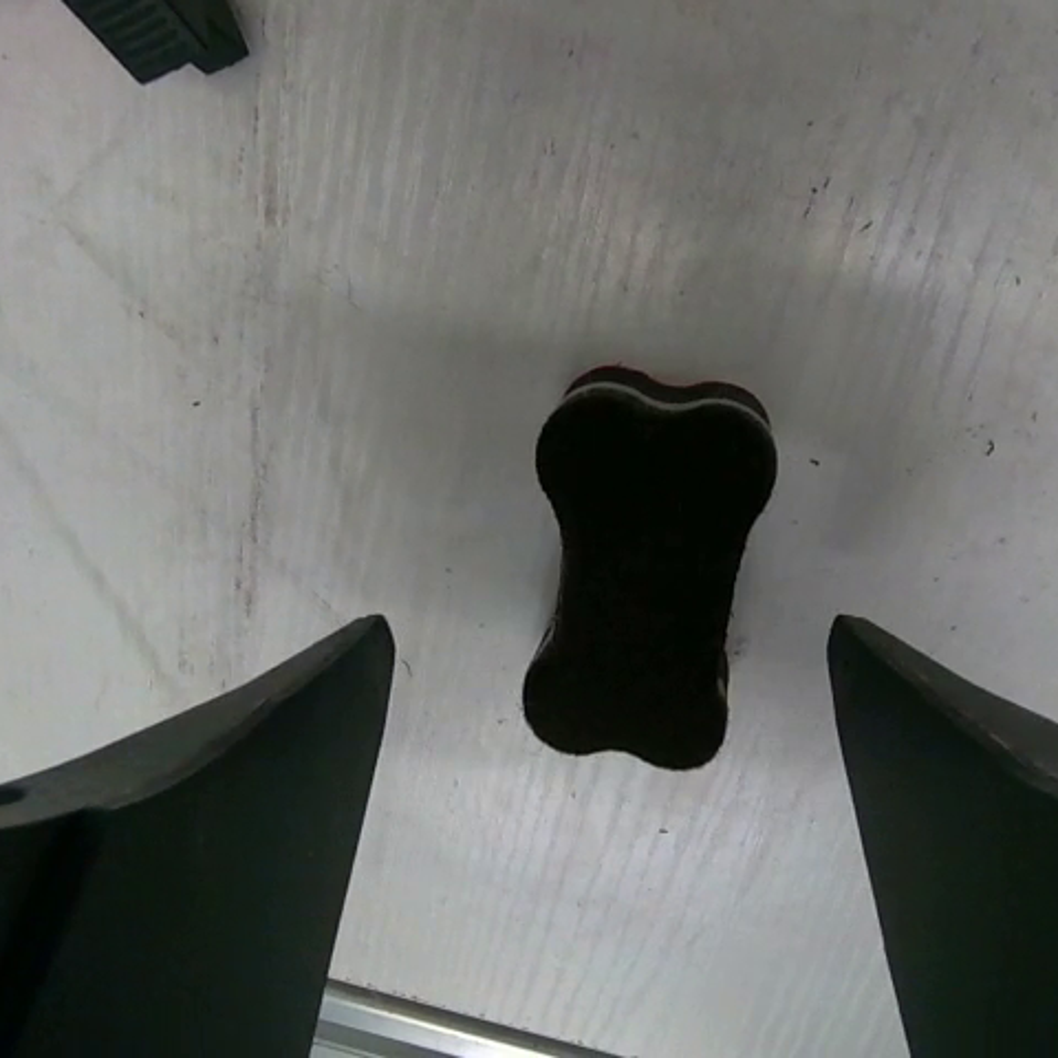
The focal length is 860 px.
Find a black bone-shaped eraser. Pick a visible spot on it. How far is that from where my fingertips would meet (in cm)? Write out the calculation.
Where the fingertips would meet: pixel (607, 642), depth ≈ 14.9 cm
Black bone-shaped eraser: pixel (653, 472), depth ≈ 14.4 cm
Forward = object depth - fingertip depth = 14.4 - 14.9 = -0.5 cm
Right of the fingertips ≈ 0.8 cm
Down from the fingertips ≈ -2.9 cm
Total distance = √(forward² + right² + down²) = √((-0.5)² + 0.8² + (-2.9)²) = 3.0 cm
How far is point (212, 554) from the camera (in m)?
0.180
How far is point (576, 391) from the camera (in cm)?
14.4
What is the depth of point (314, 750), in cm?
11.3
